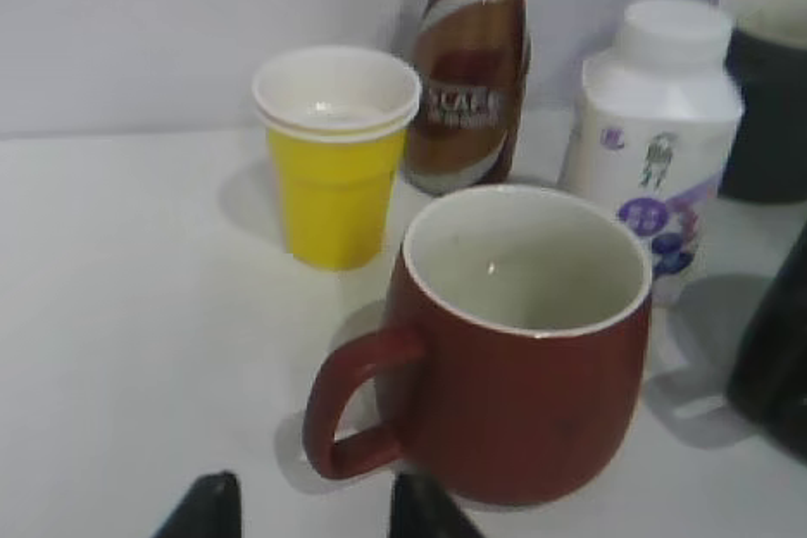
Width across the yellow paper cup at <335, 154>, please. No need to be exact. 6 cm
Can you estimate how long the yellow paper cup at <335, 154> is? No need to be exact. 10 cm
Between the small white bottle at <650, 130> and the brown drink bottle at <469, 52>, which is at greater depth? the brown drink bottle
